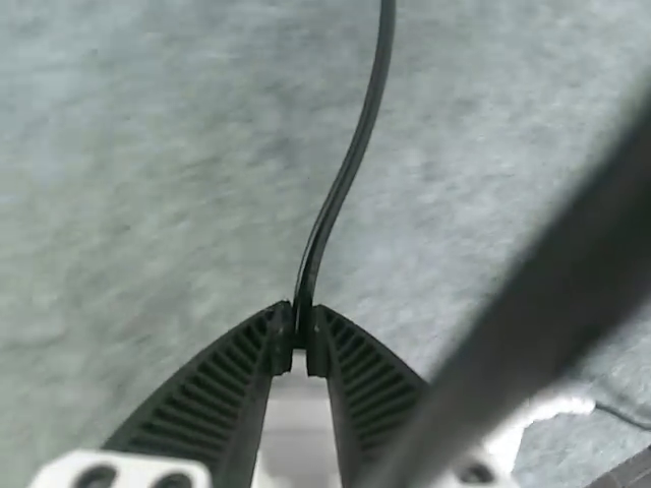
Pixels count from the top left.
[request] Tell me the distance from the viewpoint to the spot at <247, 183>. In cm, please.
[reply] around 18.6 cm
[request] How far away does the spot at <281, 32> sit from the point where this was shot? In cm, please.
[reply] around 17.6 cm
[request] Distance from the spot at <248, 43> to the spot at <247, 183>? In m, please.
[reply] around 0.053 m
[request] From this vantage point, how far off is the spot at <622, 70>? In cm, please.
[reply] around 19.6 cm
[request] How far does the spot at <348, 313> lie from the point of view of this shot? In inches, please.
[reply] around 8.0 in
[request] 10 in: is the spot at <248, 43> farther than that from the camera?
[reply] no
